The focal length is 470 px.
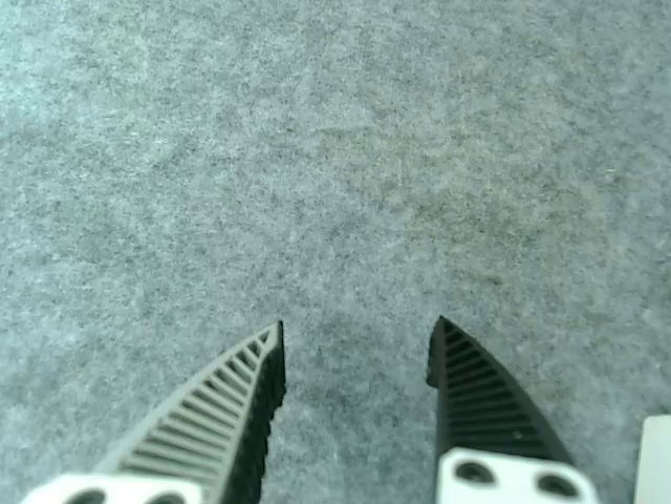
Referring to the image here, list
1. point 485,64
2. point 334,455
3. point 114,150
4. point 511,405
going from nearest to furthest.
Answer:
point 511,405, point 334,455, point 114,150, point 485,64

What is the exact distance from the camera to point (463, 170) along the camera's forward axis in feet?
0.640

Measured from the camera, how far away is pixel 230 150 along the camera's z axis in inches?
7.42

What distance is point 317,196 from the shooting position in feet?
0.608

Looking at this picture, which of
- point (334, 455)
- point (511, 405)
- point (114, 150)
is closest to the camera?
point (511, 405)

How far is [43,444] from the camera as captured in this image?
0.152 meters

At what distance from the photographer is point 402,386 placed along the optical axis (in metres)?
0.167

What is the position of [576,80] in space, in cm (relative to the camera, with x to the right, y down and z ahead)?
(10.9, -7.7, 21.4)

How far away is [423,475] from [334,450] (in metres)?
0.031

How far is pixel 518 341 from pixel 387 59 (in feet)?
0.425

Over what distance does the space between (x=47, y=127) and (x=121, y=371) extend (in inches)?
3.93

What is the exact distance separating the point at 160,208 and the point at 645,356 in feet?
0.624

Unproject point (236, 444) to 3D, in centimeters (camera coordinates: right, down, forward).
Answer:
(-1.7, 3.3, 8.3)

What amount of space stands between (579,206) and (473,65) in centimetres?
7.7

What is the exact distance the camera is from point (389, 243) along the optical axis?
18.2cm

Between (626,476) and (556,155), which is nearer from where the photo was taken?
(626,476)

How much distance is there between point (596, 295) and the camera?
0.602ft

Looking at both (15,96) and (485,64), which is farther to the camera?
(485,64)

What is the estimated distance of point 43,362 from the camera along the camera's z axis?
15.9cm

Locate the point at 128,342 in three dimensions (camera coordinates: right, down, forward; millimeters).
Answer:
(-71, 31, 164)

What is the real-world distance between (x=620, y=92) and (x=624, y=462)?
0.511ft

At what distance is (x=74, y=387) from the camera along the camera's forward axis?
15.8 centimetres
